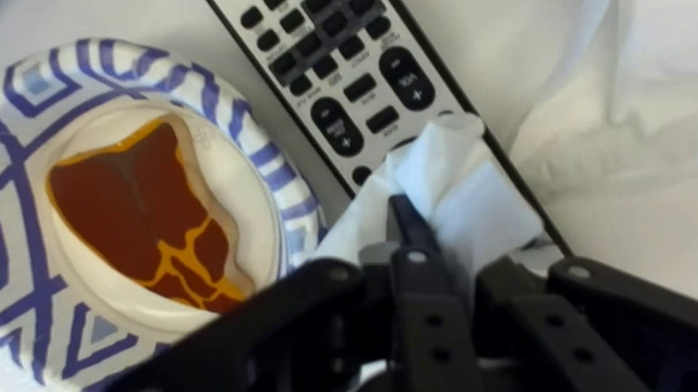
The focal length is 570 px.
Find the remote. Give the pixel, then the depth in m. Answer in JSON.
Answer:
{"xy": [308, 22], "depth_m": 0.179}

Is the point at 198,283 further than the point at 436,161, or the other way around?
the point at 198,283

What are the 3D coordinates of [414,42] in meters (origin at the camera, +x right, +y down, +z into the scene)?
(0.020, -0.048, 0.177)

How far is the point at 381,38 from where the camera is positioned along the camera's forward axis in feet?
0.58

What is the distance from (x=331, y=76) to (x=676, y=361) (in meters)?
0.12

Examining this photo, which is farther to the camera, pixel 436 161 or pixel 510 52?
pixel 510 52

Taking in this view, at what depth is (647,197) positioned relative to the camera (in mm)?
201

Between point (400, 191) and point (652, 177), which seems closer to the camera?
point (400, 191)

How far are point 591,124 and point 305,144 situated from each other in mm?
97

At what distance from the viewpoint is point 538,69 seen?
0.626 feet

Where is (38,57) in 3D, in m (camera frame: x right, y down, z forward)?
(-0.101, -0.045, 0.177)

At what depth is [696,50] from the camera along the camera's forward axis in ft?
0.52

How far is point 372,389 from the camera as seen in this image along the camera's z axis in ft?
0.30

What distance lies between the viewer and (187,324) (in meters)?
0.23

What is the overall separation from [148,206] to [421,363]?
15.2 centimetres

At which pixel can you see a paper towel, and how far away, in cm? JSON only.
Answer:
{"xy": [486, 203], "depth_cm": 14.2}

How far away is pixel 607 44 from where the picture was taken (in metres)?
0.18

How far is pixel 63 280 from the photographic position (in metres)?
0.23
